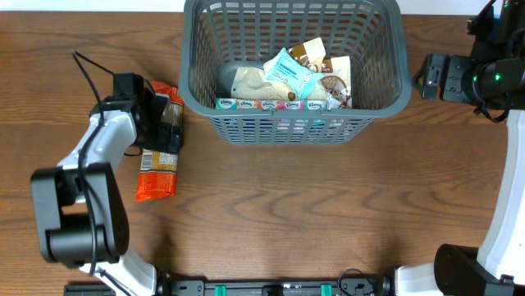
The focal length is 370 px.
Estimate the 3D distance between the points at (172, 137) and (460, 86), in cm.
57.7
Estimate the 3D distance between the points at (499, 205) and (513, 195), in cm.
2.8
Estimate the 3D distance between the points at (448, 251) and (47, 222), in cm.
49.8
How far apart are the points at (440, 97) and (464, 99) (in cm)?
3.2
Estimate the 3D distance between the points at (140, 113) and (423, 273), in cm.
54.3
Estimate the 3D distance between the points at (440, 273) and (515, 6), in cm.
33.3
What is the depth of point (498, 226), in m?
0.412
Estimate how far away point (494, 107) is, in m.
0.533
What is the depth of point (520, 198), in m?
0.382
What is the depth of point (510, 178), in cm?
40.1
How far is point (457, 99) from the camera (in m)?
0.538
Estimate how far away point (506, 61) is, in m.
0.390
